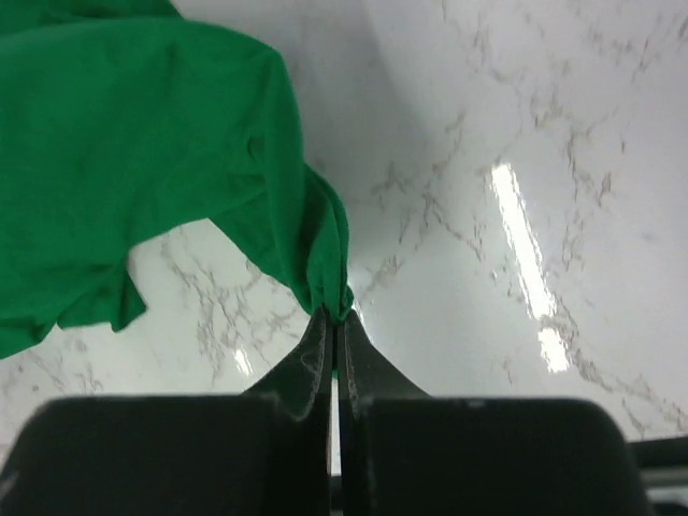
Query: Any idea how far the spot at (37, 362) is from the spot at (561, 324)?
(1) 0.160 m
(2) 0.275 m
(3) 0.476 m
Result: (3) 0.476 m
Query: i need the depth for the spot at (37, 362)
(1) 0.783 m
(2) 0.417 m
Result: (2) 0.417 m
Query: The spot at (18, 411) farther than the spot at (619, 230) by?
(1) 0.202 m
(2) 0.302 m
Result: (1) 0.202 m
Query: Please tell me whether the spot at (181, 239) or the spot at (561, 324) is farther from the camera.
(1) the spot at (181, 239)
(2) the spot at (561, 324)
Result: (1) the spot at (181, 239)
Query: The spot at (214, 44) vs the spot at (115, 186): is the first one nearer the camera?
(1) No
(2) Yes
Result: (2) Yes
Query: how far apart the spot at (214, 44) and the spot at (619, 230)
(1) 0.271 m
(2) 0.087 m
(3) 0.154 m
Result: (1) 0.271 m
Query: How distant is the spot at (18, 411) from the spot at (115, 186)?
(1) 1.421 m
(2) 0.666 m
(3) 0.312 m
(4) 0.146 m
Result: (3) 0.312 m
